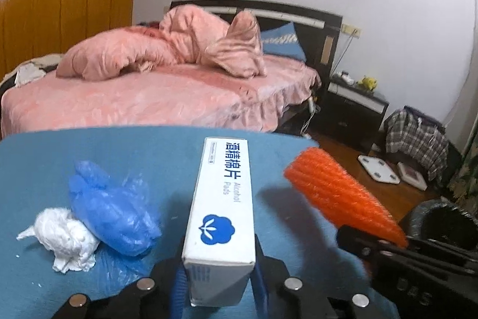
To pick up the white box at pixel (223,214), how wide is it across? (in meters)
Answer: 0.030 meters or so.
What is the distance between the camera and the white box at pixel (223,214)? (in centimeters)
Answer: Roughly 10.7 centimeters from the viewpoint.
